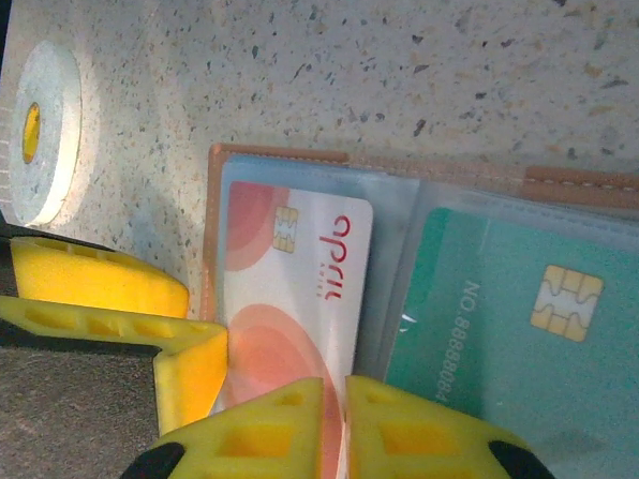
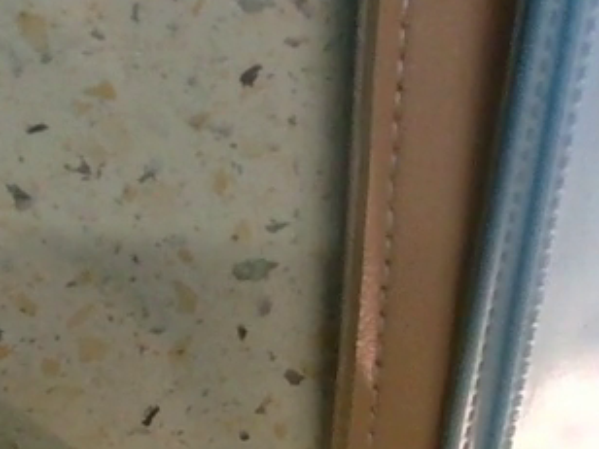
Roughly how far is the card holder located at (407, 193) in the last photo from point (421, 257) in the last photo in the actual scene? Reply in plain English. About 7 mm, straight-line.
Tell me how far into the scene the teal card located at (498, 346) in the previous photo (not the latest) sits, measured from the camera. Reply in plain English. It's about 74 mm away.
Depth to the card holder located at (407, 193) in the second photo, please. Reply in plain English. It's 77 mm away.
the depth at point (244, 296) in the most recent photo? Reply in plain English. The depth is 81 mm.
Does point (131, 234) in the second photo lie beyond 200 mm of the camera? no
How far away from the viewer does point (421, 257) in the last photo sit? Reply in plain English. Its depth is about 80 mm.
